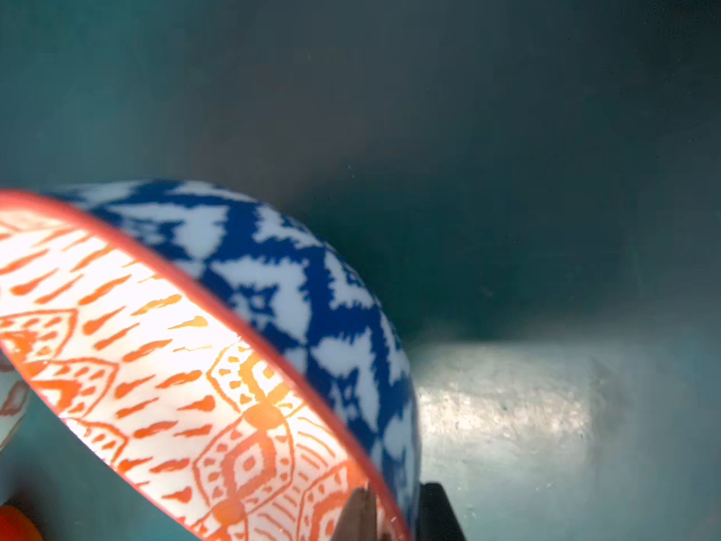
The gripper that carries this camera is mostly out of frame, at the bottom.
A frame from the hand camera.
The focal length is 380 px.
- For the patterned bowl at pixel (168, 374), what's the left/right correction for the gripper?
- Left 76 millimeters
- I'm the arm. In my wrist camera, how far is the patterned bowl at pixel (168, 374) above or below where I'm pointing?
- Up 11 millimeters
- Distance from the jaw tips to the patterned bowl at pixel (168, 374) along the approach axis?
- 40 millimeters
